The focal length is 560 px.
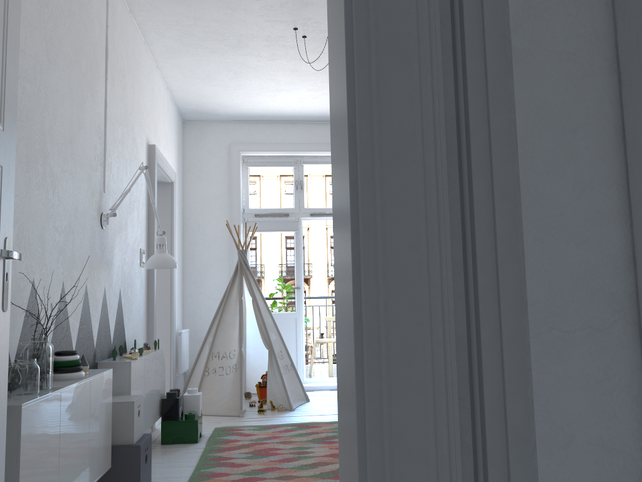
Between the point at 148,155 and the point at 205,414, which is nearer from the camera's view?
the point at 148,155

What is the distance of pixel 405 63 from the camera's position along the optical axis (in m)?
0.68

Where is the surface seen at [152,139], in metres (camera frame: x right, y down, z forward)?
(-1.35, -0.85, 4.47)

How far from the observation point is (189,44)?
4.30 metres

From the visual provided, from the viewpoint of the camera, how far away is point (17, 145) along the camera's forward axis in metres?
2.07

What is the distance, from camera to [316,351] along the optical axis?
28.0m

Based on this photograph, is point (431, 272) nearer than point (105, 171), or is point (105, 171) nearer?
point (431, 272)

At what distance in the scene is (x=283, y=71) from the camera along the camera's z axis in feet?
15.8

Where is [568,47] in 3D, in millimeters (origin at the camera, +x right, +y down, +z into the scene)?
(309, -247, 693)

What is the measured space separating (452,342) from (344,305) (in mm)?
163

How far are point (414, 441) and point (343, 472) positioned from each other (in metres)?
0.19

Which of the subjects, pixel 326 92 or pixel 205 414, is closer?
pixel 205 414

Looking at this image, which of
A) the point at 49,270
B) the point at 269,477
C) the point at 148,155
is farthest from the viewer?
the point at 148,155

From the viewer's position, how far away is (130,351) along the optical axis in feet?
11.0

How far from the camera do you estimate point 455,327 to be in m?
0.71

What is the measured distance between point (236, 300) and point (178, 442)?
1650 millimetres

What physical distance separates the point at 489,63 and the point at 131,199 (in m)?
3.40

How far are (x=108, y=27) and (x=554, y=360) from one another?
333 centimetres

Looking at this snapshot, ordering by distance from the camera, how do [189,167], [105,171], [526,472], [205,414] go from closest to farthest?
[526,472], [105,171], [205,414], [189,167]

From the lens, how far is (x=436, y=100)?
0.68m

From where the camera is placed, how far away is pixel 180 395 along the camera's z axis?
3.84 m

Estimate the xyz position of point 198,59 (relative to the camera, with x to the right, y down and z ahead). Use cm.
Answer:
(-101, -152, 457)

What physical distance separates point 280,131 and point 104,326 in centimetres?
355
